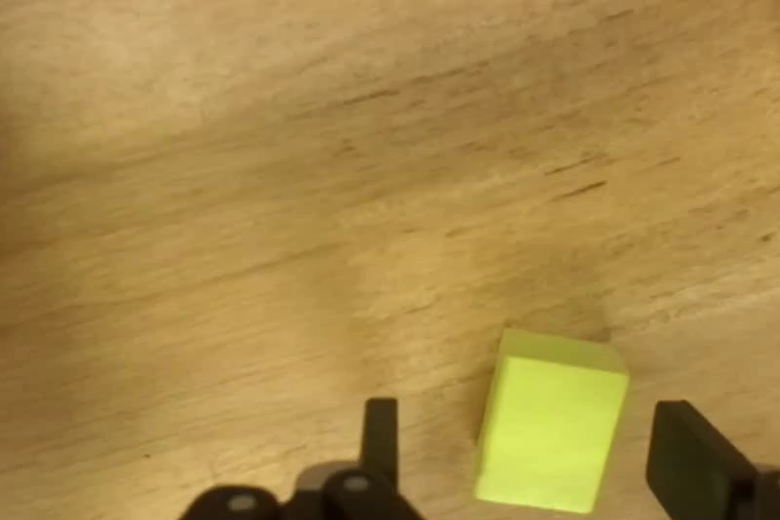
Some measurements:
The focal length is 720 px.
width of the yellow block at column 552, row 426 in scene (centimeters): 2.9
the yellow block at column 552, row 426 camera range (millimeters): 158
